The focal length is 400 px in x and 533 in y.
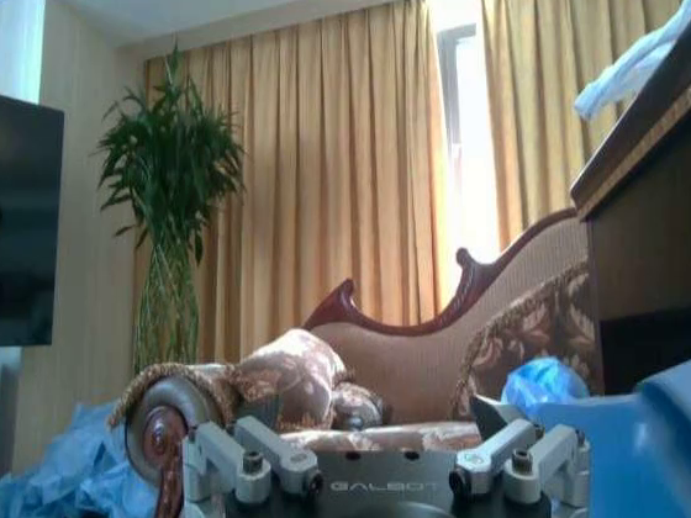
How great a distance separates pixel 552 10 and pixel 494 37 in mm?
373

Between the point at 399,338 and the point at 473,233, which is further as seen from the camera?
the point at 473,233

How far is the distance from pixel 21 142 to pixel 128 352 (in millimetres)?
1198

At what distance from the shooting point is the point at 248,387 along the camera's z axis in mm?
1181

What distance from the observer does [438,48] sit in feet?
8.752

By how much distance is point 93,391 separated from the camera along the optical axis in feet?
8.299

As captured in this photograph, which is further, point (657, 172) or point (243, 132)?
point (243, 132)

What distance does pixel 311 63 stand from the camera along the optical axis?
9.455 ft

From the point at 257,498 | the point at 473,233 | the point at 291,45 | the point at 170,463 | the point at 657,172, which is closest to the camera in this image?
the point at 257,498

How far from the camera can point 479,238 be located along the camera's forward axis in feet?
7.947

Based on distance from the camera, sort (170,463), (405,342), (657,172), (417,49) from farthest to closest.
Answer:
(417,49) → (405,342) → (170,463) → (657,172)

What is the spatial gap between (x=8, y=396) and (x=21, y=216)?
0.704 m

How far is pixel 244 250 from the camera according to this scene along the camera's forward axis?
2.849 m

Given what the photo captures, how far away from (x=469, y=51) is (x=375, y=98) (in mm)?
650

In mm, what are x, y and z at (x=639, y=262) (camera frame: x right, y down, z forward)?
(349, 3, 466)

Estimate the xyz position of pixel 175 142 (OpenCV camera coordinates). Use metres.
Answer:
(-0.879, -0.452, 2.100)

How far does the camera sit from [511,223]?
2.389 metres

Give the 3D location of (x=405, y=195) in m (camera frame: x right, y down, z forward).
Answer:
(0.383, -0.304, 2.572)

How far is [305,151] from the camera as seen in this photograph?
9.183 ft

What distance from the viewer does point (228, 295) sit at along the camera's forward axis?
2.896 m

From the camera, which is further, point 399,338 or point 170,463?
point 399,338

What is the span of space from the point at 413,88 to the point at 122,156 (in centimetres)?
174.5

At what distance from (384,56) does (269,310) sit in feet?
5.001
